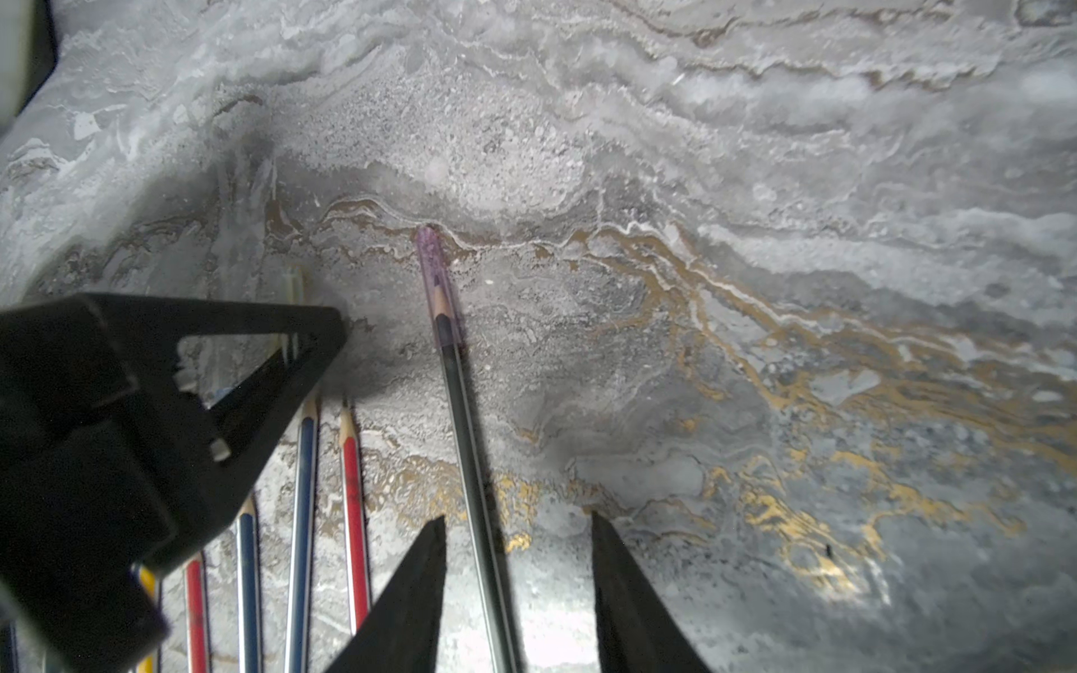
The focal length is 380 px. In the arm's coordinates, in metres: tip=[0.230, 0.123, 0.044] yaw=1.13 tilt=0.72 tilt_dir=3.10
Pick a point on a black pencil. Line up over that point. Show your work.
Black pencil: at (465, 419)
Spot straight below the gripper: (557, 509)
Error right in the picture ≈ -0.035 m
Error up in the picture ≈ 0.027 m
Picture right, in the arm's axes = (cos(yaw), sin(yaw)) = (cos(1.13), sin(1.13)) = (0.427, 0.904)
Picture up, in the arm's axes = (-sin(yaw), cos(yaw)) = (-0.904, 0.427)
Move = error right × picture right + error up × picture up = -0.035 × (0.427, 0.904) + 0.027 × (-0.904, 0.427) = (-0.039, -0.020) m
Goal = tip + move = (0.230, 0.123) + (-0.039, -0.020) = (0.191, 0.103) m
Length of the move = √((-0.039)² + (-0.020)²) = 0.044 m
Lined up before moving (within 0.02 m)? 0.044 ≥ 0.02, so no
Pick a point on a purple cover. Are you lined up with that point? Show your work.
Purple cover: at (433, 273)
Spot straight below the gripper: (557, 509)
Error right in the picture ≈ -0.051 m
Error up in the picture ≈ 0.082 m
Picture right, in the arm's axes = (cos(yaw), sin(yaw)) = (cos(1.13), sin(1.13)) = (0.427, 0.904)
Picture up, in the arm's axes = (-sin(yaw), cos(yaw)) = (-0.904, 0.427)
Move = error right × picture right + error up × picture up = -0.051 × (0.427, 0.904) + 0.082 × (-0.904, 0.427) = (-0.096, -0.011) m
Goal = tip + move = (0.230, 0.123) + (-0.096, -0.011) = (0.134, 0.112) m
Length of the move = √((-0.096)² + (-0.011)²) = 0.097 m
Lined up (within 0.02 m)? 0.097 ≥ 0.02, so no
